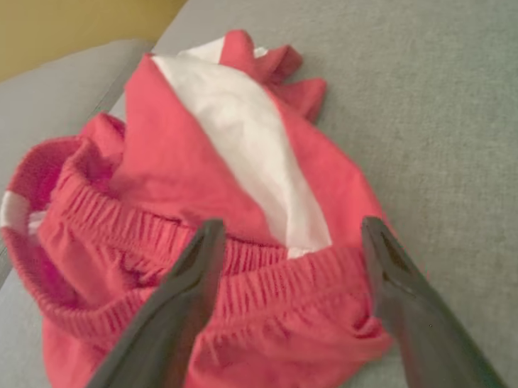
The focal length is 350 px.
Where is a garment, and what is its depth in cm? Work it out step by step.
Pixel: (169, 164)
Opposite edges: (33, 297), (370, 188)
Size in the image = √((370 − 33)² + (297 − 188)²) = 354 px
Real size ≈ 13.8 cm
Distance = focal length × real size / size in the image = 350 × 13.8 / 354 = 13.6 cm
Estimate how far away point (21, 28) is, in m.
0.733
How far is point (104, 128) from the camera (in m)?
0.193
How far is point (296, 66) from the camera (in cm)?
22.1
